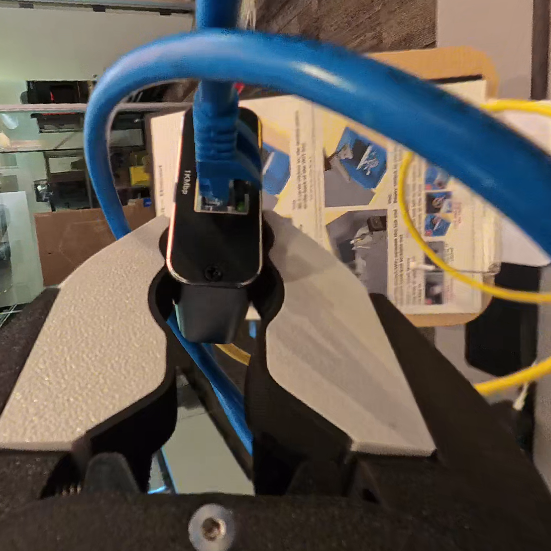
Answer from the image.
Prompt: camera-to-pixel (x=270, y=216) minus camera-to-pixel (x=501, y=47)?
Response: -50.2 cm.

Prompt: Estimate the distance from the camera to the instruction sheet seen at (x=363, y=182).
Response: 51.7 cm.

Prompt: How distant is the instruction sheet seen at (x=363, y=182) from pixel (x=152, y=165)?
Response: 29.1 cm.

